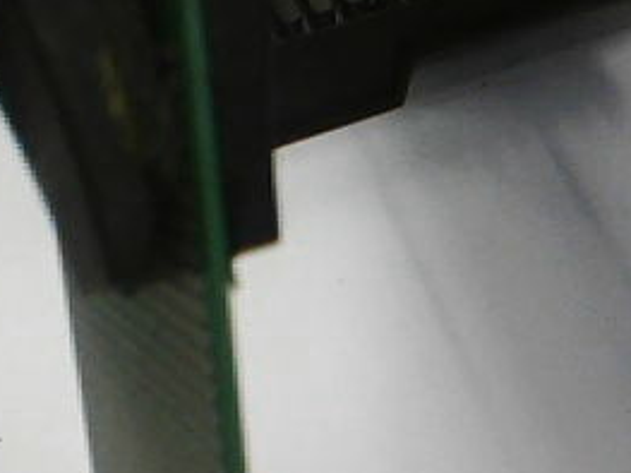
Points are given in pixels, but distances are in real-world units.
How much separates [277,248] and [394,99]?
0.060 m

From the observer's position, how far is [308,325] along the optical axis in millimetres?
316

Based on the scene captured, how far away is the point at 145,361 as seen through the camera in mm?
126

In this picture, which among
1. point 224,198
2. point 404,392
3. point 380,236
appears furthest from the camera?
point 380,236

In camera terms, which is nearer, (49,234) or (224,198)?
(224,198)

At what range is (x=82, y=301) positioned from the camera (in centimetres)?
14.1

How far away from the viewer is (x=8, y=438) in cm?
30.0

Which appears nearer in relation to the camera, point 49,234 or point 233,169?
point 233,169

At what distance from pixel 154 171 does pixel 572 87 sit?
0.271m

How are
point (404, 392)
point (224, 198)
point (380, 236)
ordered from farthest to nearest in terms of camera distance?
point (380, 236) > point (404, 392) > point (224, 198)

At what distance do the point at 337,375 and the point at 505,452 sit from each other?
4.6 cm

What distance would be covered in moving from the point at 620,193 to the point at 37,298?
16.4cm

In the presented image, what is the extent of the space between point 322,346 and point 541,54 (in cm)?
11.8

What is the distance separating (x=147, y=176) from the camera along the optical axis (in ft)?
0.345

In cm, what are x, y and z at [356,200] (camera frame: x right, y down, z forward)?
(1.1, -1.0, 33.9)

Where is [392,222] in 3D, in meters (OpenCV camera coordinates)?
(0.021, -0.004, 0.334)

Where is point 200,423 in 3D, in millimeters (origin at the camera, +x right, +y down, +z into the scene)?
(-11, 18, 115)

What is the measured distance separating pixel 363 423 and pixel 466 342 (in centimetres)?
3.6

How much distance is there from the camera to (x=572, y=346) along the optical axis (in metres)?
0.308

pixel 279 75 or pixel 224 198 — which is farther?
pixel 279 75

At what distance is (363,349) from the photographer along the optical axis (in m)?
0.311

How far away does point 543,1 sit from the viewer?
351 mm

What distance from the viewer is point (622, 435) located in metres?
0.293
